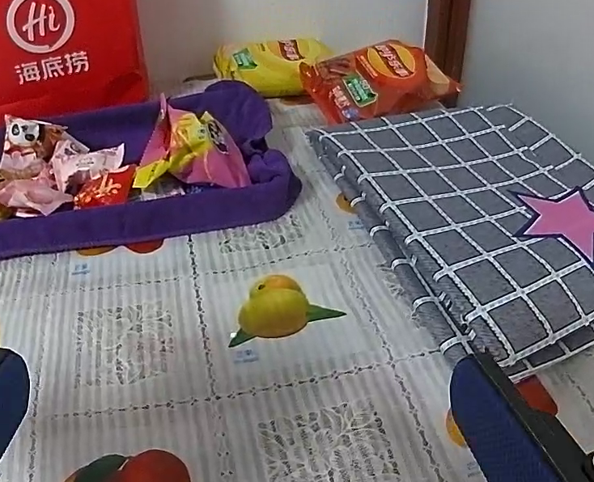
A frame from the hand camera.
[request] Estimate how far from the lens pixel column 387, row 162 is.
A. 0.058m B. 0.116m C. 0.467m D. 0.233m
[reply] C
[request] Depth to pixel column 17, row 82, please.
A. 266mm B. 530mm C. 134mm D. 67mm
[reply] B
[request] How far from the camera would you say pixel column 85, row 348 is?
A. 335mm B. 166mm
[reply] A
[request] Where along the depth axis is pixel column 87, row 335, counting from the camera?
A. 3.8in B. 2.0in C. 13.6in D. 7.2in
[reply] C
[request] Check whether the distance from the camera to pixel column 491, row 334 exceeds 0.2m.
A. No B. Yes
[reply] B
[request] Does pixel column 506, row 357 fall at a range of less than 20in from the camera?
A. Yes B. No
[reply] A
